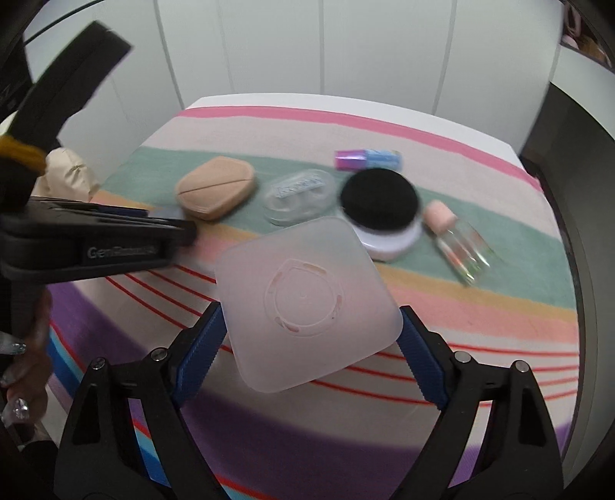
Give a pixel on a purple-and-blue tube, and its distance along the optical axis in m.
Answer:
(367, 160), 0.187 m

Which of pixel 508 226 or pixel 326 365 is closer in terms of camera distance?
pixel 326 365

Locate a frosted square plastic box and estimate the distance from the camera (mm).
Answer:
(308, 302), 109 mm

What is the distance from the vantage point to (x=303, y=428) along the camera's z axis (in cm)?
9.5

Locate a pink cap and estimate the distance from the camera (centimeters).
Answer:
[440,217], 14.4 centimeters

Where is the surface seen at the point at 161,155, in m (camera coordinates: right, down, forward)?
(-0.180, -0.107, 0.235)

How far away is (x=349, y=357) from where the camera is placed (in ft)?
0.314

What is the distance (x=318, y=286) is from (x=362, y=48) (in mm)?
929

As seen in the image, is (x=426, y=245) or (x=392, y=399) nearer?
(x=392, y=399)

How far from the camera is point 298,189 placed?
16.7cm

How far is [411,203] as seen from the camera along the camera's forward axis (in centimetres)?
14.3

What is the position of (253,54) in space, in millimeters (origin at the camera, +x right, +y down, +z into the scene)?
(-242, -829, 779)

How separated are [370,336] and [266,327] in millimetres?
48

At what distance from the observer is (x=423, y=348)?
3.10 inches

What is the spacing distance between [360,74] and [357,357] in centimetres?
97.0

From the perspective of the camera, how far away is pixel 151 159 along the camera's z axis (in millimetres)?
232

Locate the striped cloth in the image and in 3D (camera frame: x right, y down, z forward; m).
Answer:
[500, 308], at (0.136, 0.046, 0.123)

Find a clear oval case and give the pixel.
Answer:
[298, 196]

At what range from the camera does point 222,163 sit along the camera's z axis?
0.616ft

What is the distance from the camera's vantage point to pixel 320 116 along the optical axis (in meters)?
0.260

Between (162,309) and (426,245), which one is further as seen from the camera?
(426,245)

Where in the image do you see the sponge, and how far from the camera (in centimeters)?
[215, 189], 17.0 centimeters

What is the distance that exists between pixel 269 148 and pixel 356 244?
0.498ft
